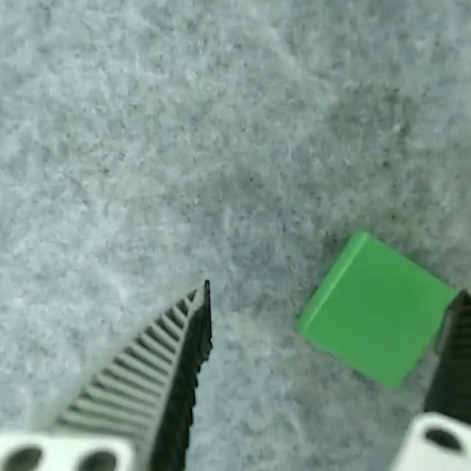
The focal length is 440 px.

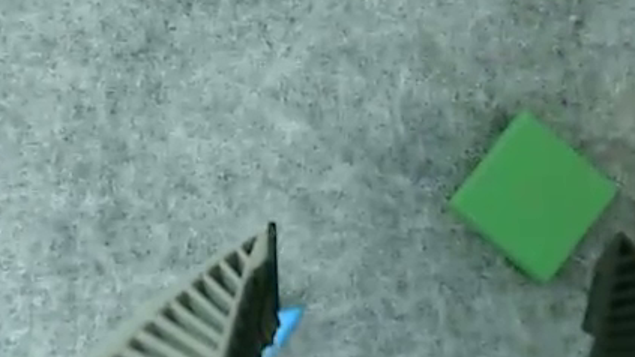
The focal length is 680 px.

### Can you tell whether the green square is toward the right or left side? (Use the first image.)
Right

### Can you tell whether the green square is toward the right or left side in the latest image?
Right

